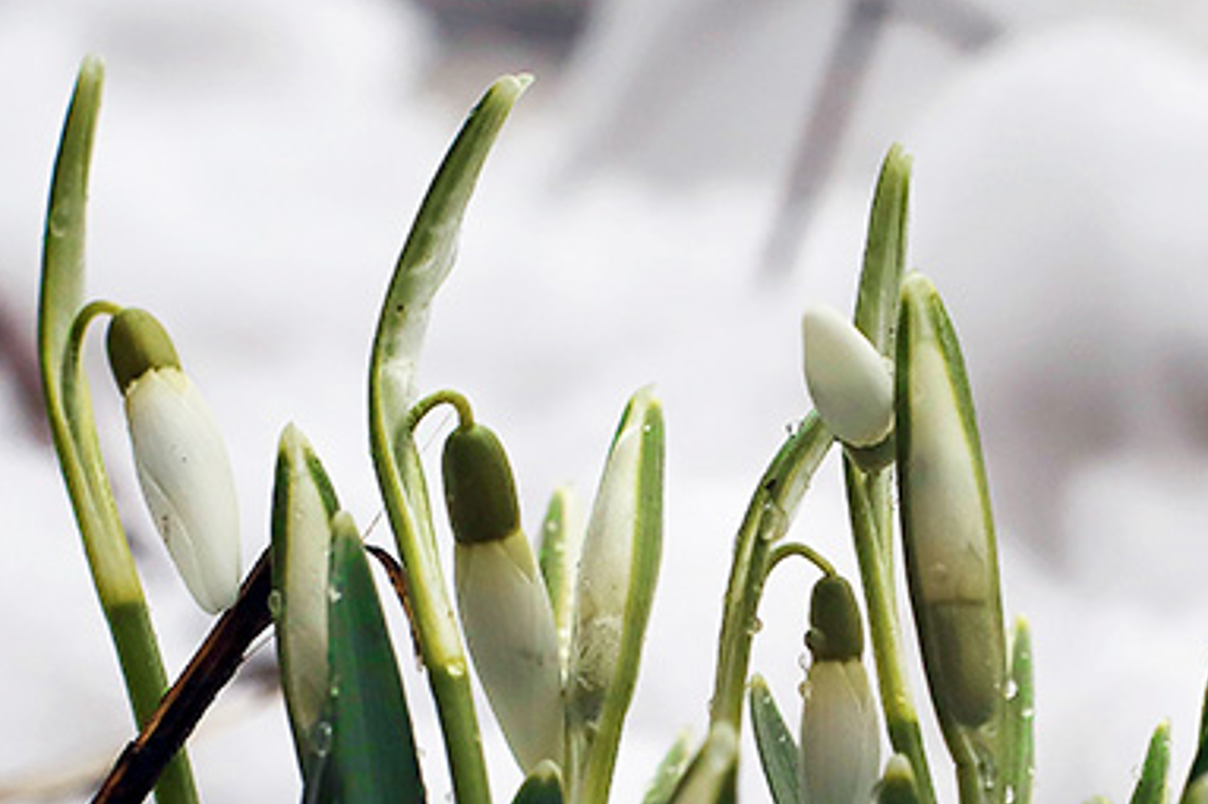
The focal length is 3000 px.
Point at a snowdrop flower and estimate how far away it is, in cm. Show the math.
Position in the image: (947, 518)
Opposite edges: (916, 275), (973, 729)
Size in the image = √((973 - 916)² + (729 - 275)²) = 458 px
Physical size ≈ 3.2 cm
Depth = focal length × physical size / size in the image = 3000 × 3.2 / 458 = 21.0 cm
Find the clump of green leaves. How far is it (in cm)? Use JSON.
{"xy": [916, 792], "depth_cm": 21.5}
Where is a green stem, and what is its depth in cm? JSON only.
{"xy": [121, 572], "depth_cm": 22.0}
